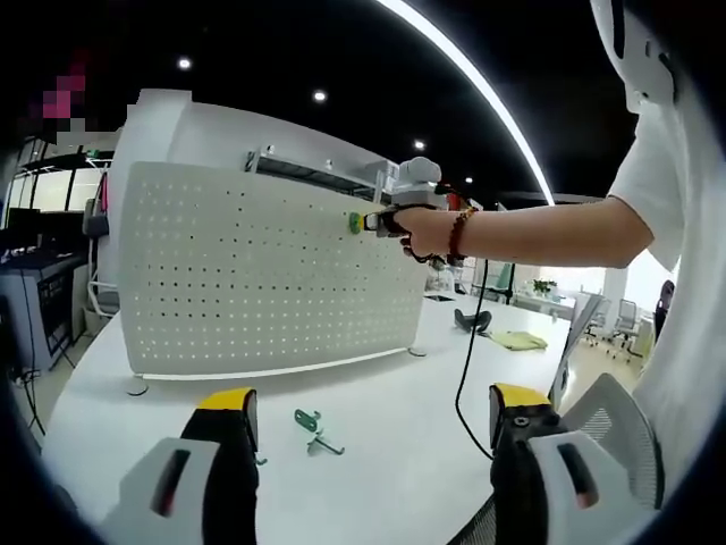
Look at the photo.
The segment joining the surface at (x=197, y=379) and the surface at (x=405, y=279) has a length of 54cm.
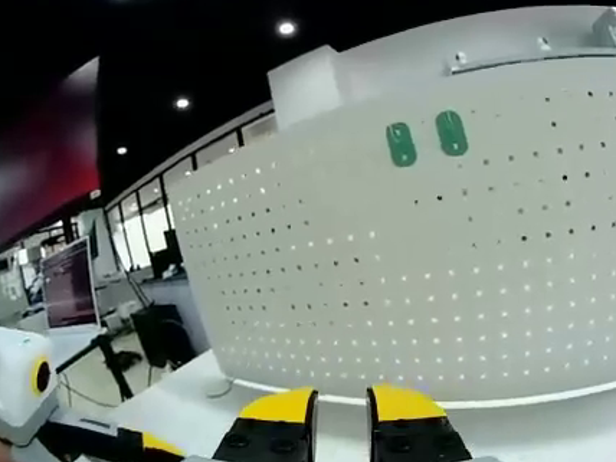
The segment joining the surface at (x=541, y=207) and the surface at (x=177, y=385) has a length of 67cm.
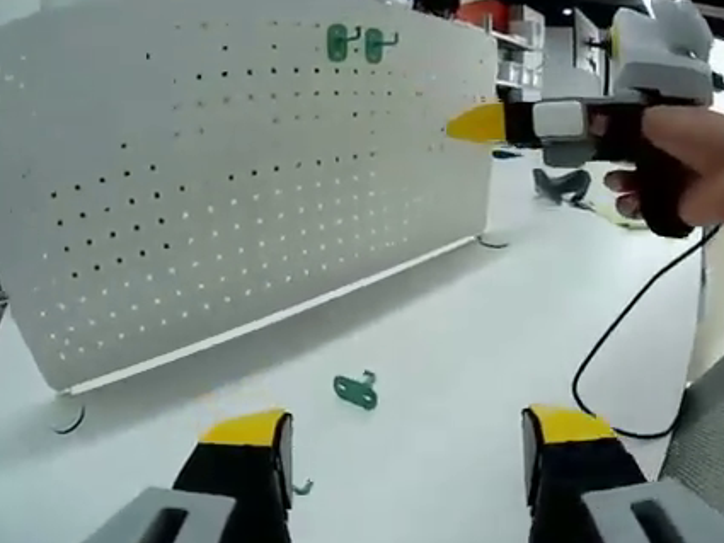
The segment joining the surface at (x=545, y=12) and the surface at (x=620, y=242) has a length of 550cm.
